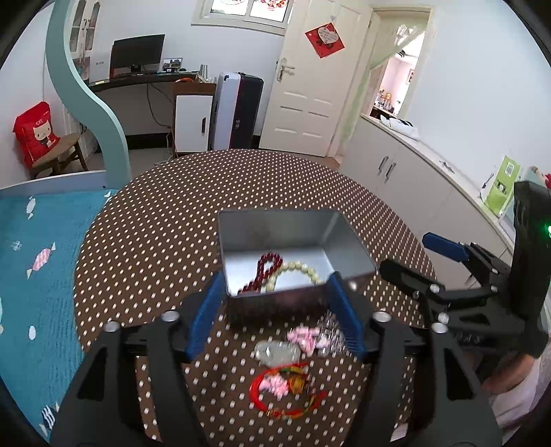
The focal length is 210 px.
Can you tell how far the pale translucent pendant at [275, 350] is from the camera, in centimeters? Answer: Depth: 16.4 cm.
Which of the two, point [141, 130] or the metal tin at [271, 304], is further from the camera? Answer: Point [141, 130] is further.
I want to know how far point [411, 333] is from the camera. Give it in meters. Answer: Somewhere near 0.064 m.
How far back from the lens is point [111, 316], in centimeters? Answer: 14.7 cm, roughly.
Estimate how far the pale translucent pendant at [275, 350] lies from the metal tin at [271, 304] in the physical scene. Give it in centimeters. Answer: That's roughly 5.0 cm.
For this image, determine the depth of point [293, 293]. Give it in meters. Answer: About 0.157 m.
